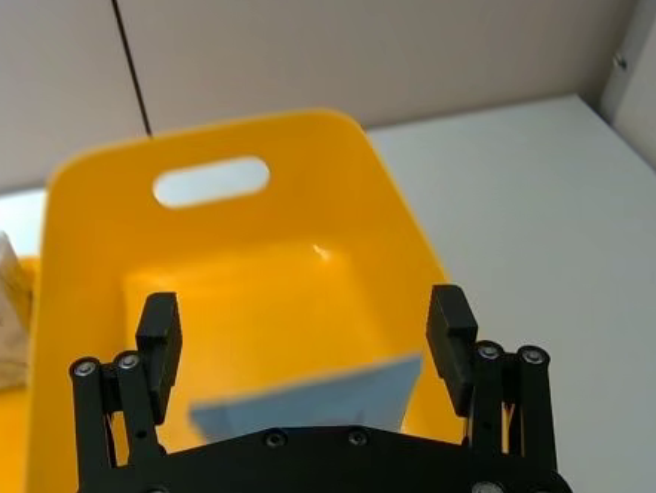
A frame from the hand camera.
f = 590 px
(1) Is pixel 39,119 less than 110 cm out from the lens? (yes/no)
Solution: yes
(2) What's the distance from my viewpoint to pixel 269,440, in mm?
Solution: roughly 124 mm
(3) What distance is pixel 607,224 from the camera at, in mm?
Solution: roughly 488 mm
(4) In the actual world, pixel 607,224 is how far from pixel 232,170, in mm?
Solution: roughly 313 mm
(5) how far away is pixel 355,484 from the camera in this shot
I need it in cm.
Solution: roughly 11.1 cm
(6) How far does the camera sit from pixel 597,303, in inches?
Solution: roughly 17.0 in
